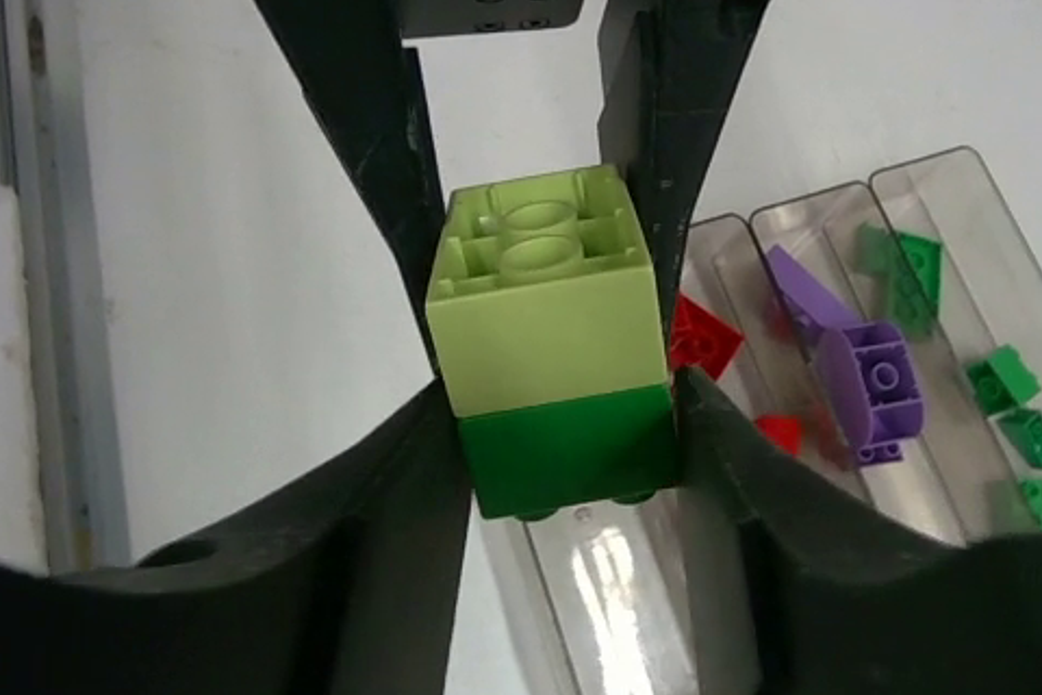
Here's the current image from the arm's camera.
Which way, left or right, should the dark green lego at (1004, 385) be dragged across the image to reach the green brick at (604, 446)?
left
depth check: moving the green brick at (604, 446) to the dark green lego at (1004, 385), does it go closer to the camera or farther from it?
farther
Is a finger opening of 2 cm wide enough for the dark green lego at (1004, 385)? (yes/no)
no
